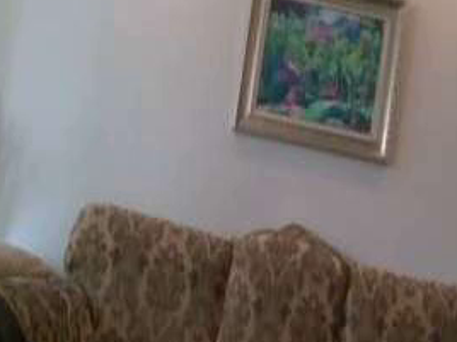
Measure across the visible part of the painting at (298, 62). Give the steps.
True size ≈ 76.8 cm
Endpoints: (247, 55), (394, 76)
Size in the image = √((394 − 247)² + (76 − 55)²) = 148 px
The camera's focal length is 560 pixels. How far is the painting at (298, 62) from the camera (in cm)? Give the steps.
Distance = focal length × true size ÷ size in the image = 560 × 76.8 ÷ 148 = 290.6 cm
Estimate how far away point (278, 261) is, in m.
2.548
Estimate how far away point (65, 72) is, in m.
2.908
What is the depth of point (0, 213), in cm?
285.5
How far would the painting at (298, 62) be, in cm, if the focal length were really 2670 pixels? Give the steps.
Distance = focal length × true size ÷ size in the image = 2670 × 76.8 ÷ 148 = 1385.5 cm
